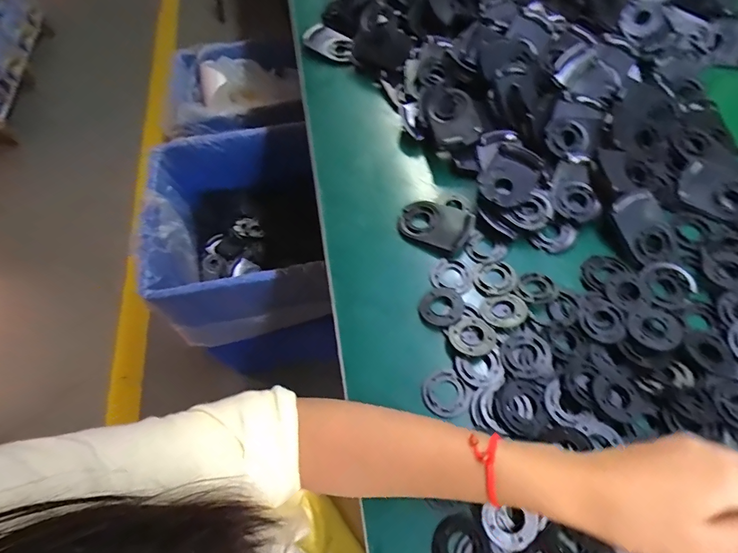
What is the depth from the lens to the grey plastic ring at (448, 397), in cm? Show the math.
Edge pixels: (445, 370), (445, 419)
Actual span parallel to the image plane ~ 4.6 cm
Span in the image = 419 - 370 = 49 px
Focal length ~ 400 px
Depth = focal length * actual span / span in the image = 400 * 4.6 / 49 = 37.6 cm
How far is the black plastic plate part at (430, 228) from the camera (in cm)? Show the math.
Edge pixels: (401, 211), (467, 235)
Actual span parallel to the image plane ~ 8.1 cm
Span in the image = sqrt((467 - 401)**2 + (235 - 211)**2) = 70 px
Depth = focal length * actual span / span in the image = 400 * 8.1 / 70 = 46.3 cm
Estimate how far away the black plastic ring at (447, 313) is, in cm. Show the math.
Edge pixels: (417, 307), (464, 307)
Actual span parallel to the image plane ~ 4.8 cm
Span in the image = 464 - 417 = 47 px
Depth = focal length * actual span / span in the image = 400 * 4.8 / 47 = 40.9 cm
